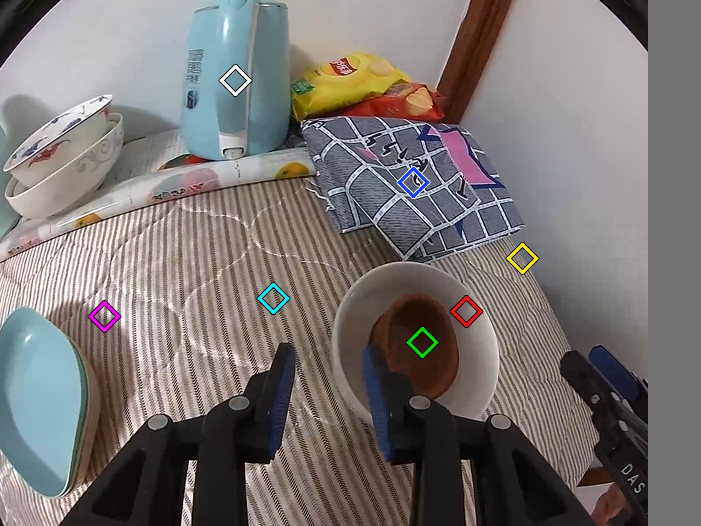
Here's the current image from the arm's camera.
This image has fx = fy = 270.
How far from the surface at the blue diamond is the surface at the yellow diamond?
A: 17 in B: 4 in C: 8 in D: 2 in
C
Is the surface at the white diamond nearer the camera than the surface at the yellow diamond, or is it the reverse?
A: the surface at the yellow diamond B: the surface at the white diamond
B
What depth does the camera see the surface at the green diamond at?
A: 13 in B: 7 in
B
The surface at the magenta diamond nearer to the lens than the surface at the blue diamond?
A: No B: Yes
B
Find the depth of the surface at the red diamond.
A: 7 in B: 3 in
A
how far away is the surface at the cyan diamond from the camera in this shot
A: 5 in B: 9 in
B
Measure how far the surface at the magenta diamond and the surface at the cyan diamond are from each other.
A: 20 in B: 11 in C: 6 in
C
